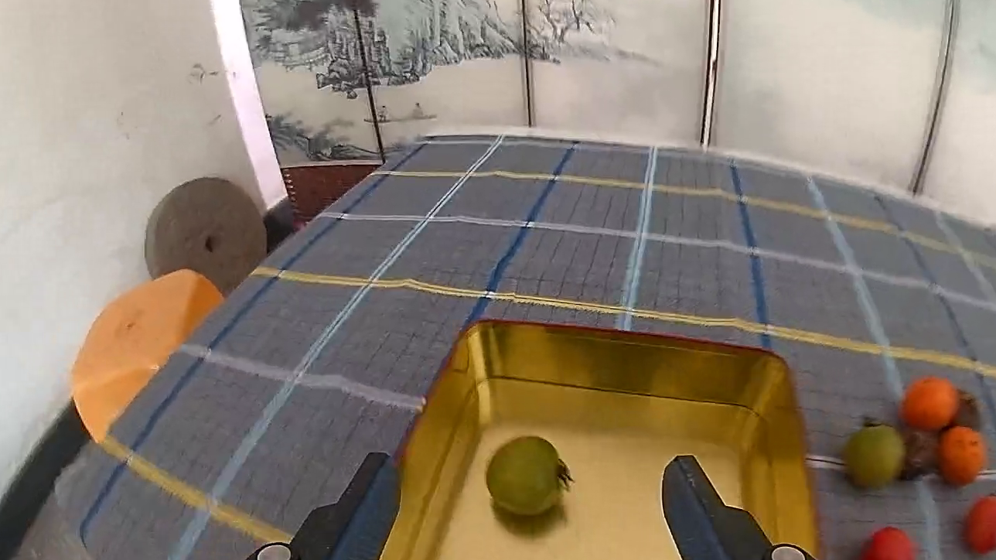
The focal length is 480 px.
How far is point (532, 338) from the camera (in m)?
0.256
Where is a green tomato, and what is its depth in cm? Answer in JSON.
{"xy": [876, 449], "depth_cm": 19.6}
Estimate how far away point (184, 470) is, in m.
0.239
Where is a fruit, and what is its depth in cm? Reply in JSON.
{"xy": [528, 476], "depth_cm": 20.6}
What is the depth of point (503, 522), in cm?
22.0
